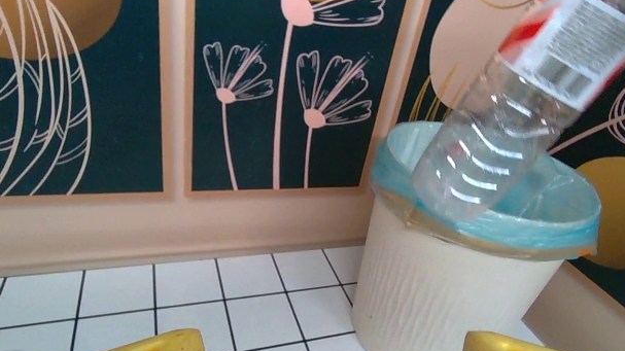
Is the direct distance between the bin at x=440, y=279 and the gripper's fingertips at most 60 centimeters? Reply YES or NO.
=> YES
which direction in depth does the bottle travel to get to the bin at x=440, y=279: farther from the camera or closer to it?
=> farther
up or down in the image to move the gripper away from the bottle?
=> down
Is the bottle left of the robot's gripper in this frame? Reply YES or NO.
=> NO
